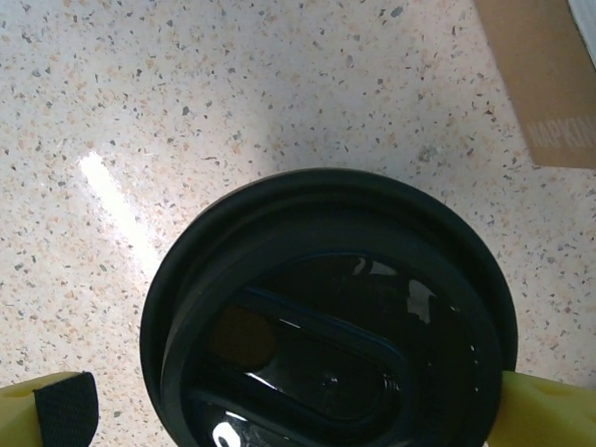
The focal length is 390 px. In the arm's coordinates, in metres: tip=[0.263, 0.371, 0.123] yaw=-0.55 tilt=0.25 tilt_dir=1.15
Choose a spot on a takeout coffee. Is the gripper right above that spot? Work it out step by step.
Takeout coffee: pixel (326, 331)
Where the gripper would land: (282, 390)
Error right in the picture: about 0.009 m
Error up in the picture: about 0.020 m
Picture right, in the arm's axes = (cos(yaw), sin(yaw)) = (cos(-0.55), sin(-0.55)) = (0.853, -0.523)
Picture up, in the arm's axes = (-sin(yaw), cos(yaw)) = (0.523, 0.853)
Move = error right * picture right + error up * picture up = 0.009 * (0.853, -0.523) + 0.020 * (0.523, 0.853) = (0.018, 0.012) m
Target = tip + move = (0.263, 0.371) + (0.018, 0.012) = (0.281, 0.383) m
Length of the move = sqrt(0.018^2 + 0.012^2) = 0.022 m
Lined up (within 0.02 m)? 0.022 >= 0.02, so no
